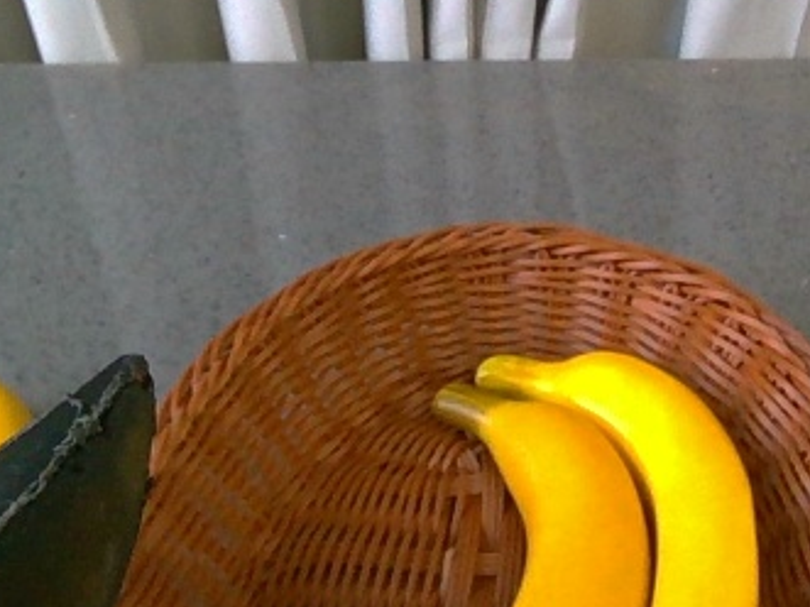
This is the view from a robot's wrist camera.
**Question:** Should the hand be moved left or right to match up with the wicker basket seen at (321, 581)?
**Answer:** Left

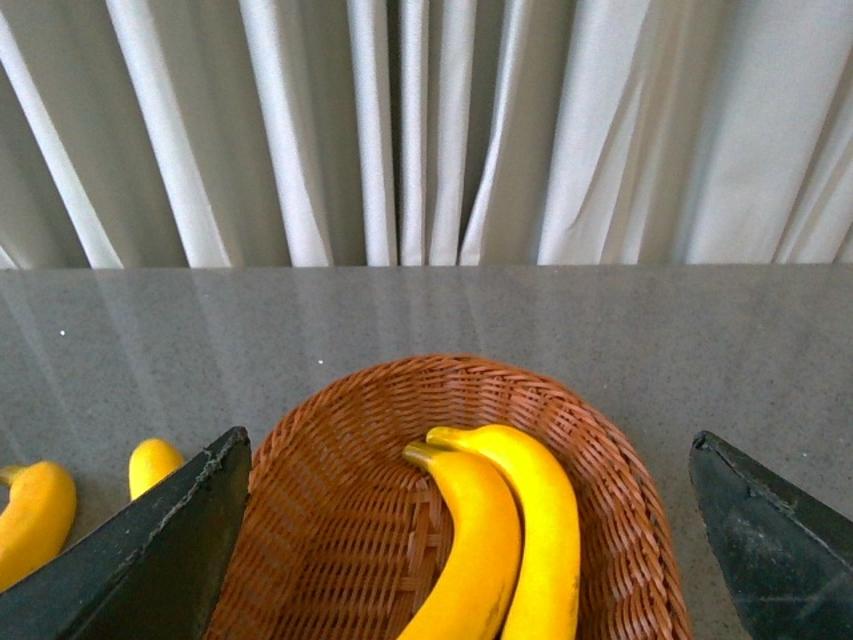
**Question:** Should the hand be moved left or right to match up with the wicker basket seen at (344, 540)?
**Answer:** Left

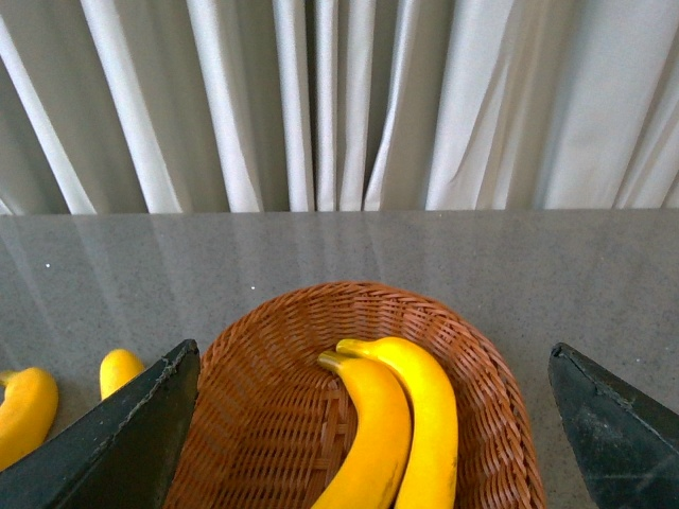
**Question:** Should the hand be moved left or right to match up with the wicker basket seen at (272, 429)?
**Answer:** Left

